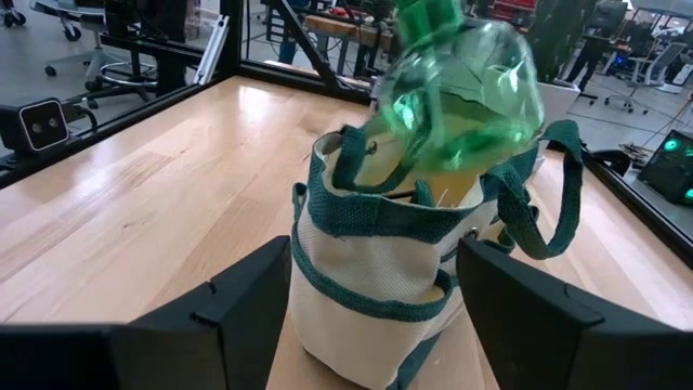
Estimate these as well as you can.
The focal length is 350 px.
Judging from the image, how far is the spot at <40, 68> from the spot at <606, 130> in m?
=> 5.51 m
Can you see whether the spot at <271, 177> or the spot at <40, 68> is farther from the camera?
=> the spot at <40, 68>
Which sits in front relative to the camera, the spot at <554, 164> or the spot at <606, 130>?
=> the spot at <554, 164>
